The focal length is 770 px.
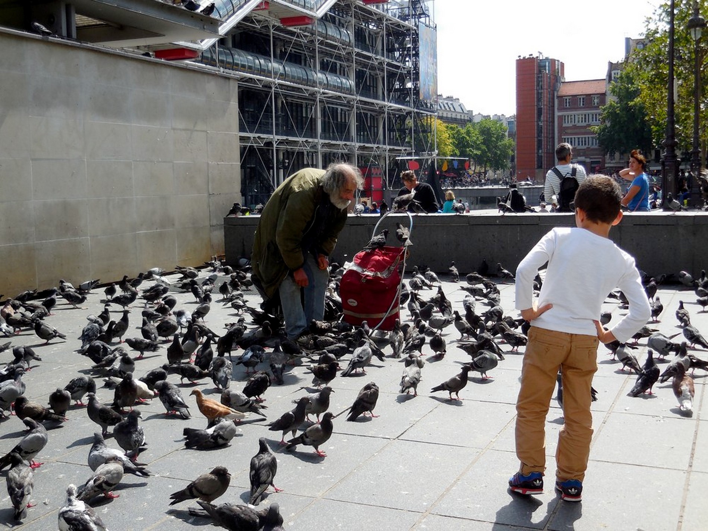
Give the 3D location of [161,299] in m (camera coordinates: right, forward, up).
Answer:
(-2.86, 11.43, -0.51)

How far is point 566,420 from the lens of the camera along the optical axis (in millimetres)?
3877

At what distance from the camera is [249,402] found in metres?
5.70

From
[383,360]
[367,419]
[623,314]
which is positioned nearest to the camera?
[367,419]

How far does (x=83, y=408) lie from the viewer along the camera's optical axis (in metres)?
6.04

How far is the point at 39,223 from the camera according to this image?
11.9m

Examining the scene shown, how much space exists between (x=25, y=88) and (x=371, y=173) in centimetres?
4550

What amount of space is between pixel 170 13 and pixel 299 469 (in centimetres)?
1335

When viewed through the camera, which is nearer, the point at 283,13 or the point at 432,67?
the point at 283,13

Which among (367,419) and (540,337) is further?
(367,419)

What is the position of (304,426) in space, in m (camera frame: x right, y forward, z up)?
(-0.35, 5.36, -1.12)

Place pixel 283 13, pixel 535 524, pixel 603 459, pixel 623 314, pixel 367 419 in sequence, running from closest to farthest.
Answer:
pixel 535 524
pixel 603 459
pixel 367 419
pixel 623 314
pixel 283 13

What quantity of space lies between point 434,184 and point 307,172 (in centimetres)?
1025

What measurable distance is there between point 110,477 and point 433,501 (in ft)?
5.64

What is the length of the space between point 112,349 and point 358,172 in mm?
3062

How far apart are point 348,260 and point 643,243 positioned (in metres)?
5.03

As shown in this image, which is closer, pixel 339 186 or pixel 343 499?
pixel 343 499

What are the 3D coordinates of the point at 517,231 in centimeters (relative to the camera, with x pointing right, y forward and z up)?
(277, 1305, 57)

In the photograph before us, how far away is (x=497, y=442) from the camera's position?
498 cm

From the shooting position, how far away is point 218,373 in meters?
6.40

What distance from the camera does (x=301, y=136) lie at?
47.7 metres

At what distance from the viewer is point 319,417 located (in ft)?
18.6

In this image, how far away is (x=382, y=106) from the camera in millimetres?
58781
